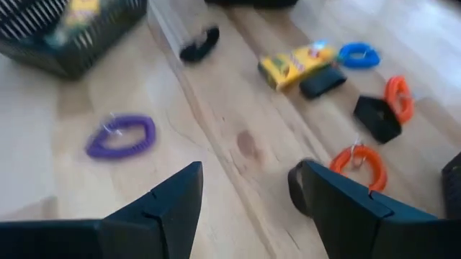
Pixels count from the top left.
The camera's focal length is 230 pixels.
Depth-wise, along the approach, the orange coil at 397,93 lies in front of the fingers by 16.5 cm.
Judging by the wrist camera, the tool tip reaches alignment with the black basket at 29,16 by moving up.
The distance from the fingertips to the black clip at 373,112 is 17.8 cm.
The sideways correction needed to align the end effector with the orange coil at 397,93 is 17.3 cm to the right.
